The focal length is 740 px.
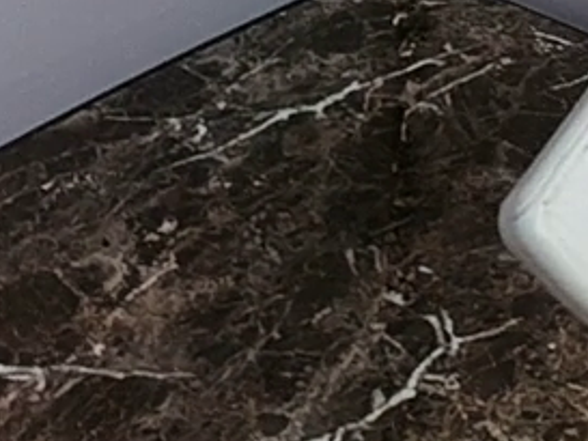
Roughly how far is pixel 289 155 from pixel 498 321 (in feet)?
0.687

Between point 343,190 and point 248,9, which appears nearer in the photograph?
point 343,190

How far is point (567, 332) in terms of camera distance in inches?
16.63

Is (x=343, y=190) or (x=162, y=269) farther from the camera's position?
(x=343, y=190)

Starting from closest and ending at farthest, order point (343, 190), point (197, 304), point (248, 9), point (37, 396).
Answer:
point (37, 396) < point (197, 304) < point (343, 190) < point (248, 9)

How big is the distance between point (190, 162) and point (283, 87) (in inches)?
4.72

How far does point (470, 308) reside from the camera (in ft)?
1.451

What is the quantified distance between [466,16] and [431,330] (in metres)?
0.401

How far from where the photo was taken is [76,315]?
454mm

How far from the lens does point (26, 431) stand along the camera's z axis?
393 millimetres

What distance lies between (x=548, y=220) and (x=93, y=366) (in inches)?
13.24

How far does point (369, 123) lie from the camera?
58.4cm

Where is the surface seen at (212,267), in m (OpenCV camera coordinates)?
(-0.053, 0.031, 0.480)

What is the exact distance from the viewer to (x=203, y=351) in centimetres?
43.1

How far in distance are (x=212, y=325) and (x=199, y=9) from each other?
0.368m

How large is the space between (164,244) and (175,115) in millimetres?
149

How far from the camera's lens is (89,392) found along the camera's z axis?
413 millimetres

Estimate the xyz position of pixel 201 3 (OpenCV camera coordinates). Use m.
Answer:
(-0.093, -0.208, 0.695)

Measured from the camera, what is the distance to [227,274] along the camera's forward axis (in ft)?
1.558

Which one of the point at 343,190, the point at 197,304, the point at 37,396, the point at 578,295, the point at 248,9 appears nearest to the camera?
the point at 578,295

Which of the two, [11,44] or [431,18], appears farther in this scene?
[431,18]

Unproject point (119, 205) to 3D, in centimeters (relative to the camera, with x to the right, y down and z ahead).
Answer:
(-12.6, -0.9, 52.6)

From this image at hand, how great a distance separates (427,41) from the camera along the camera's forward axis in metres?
0.674
